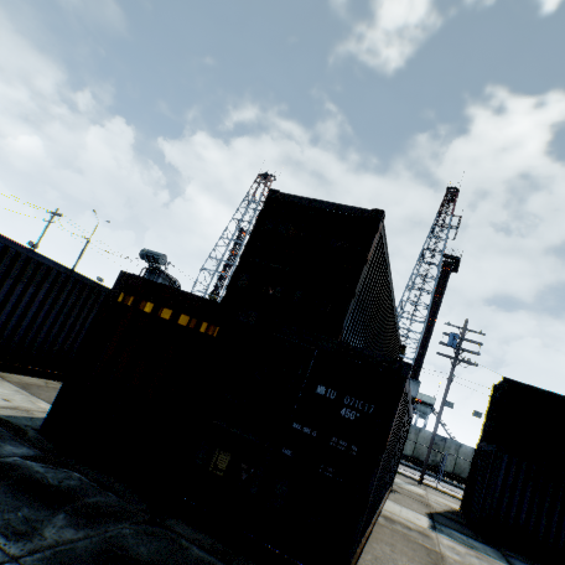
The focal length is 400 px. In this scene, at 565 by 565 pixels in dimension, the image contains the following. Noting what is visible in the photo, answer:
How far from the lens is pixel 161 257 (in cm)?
2665

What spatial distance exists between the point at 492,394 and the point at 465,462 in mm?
20728

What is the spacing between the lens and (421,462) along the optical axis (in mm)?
35672

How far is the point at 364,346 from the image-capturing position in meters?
10.1

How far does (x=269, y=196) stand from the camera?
8801 millimetres

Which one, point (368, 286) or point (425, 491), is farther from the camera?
point (425, 491)

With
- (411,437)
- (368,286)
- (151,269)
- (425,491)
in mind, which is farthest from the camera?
(411,437)

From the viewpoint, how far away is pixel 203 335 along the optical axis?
6.31 meters

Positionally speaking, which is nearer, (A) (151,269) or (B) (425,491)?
(B) (425,491)

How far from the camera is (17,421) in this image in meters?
6.78

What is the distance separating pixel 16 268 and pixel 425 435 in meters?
36.4

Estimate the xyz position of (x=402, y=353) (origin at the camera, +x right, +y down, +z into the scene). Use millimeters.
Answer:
(15130, 9059, 49005)

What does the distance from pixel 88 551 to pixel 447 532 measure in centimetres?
1115

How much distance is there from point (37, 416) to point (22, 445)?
1796 millimetres

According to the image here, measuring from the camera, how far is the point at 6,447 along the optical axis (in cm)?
555

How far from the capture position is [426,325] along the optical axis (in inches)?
1911

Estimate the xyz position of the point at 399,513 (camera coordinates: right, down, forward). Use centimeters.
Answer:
(346, 682, 1127)

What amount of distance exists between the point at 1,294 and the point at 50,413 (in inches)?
174

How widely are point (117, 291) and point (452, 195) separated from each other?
55.3m

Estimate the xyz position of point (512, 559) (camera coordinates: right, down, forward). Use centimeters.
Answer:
(666, 802, 1088)

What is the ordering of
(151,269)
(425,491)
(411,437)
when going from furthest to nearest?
(411,437), (151,269), (425,491)

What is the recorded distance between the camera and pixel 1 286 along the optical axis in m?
9.53
